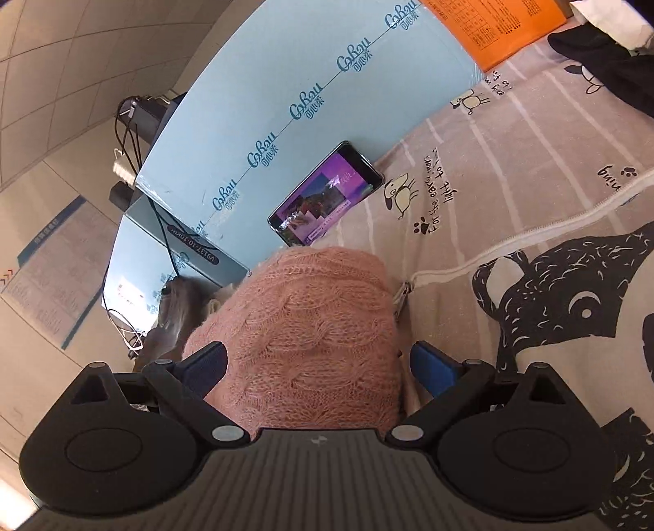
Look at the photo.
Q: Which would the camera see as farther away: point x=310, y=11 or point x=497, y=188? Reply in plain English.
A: Point x=310, y=11, I'd say.
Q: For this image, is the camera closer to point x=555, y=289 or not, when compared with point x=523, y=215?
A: yep
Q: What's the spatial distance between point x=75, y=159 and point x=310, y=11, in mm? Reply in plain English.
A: Roughly 3137 millimetres in a straight line.
